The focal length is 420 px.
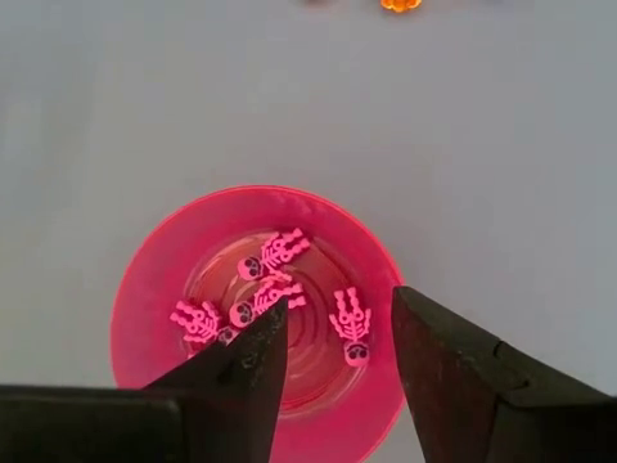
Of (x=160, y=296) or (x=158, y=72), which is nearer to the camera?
(x=160, y=296)

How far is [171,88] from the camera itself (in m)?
0.210

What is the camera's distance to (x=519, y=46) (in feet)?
0.669

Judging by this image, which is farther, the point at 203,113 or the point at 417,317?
the point at 203,113

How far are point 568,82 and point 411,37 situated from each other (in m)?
0.077

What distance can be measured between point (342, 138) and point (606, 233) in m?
0.132

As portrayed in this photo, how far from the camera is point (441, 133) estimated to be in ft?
0.668

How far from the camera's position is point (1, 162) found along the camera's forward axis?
211 mm

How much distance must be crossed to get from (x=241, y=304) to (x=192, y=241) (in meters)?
0.037

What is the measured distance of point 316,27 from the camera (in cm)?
20.8

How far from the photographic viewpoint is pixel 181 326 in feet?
0.631

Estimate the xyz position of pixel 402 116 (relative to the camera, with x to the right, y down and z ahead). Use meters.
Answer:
(0.046, -0.056, 0.205)

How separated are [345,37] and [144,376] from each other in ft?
0.597

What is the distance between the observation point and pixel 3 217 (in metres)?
0.210

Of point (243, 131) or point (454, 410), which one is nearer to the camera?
point (454, 410)

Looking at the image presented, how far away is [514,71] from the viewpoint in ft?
0.668

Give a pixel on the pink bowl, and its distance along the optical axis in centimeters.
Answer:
[148, 296], 17.2 centimeters

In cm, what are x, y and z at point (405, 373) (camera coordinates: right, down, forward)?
(2.2, 3.2, 9.3)
